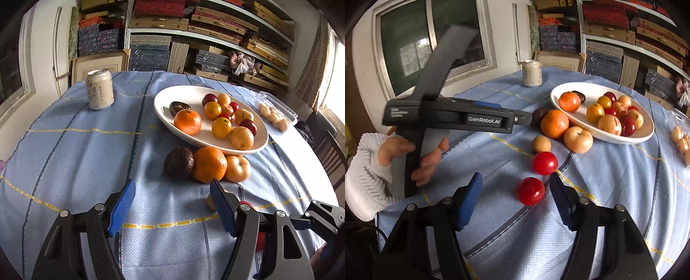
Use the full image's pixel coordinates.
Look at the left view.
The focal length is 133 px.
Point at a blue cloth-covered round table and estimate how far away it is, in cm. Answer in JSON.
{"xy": [75, 161], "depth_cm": 16.2}
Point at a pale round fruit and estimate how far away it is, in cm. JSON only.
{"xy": [237, 168], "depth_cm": 16.1}
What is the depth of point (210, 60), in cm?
107.9
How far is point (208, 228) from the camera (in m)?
0.126
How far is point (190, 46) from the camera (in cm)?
108.3
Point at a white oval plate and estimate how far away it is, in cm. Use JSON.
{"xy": [194, 92], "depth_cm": 34.0}
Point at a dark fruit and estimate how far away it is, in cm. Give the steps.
Location: (178, 163)
Opposite edges: (179, 148), (179, 179)
Size in pixels = 179 - 148 = 31 px
True size ≈ 3.8 cm
Depth = focal length × true size / size in pixels = 133 × 3.8 / 31 = 16.3 cm
